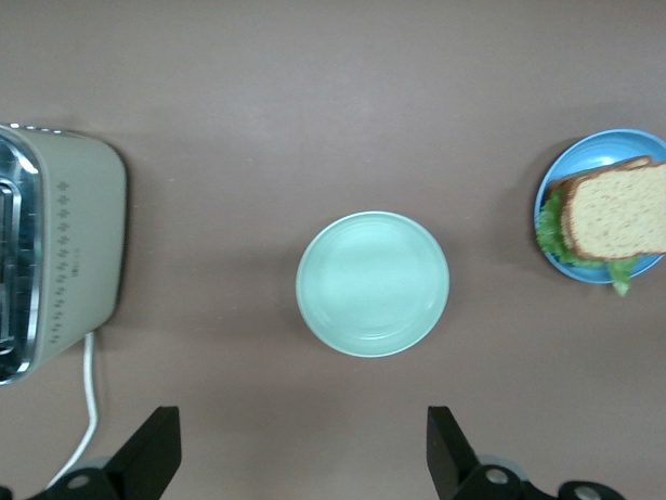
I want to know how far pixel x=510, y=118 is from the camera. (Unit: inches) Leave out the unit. 21.3
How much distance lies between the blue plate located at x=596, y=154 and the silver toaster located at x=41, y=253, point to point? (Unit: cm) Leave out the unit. 64.5
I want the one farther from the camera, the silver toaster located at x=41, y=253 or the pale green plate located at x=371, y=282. pale green plate
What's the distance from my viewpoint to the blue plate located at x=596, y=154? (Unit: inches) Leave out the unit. 21.6
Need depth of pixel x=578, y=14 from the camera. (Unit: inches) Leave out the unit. 20.5
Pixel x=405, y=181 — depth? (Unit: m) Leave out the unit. 0.552
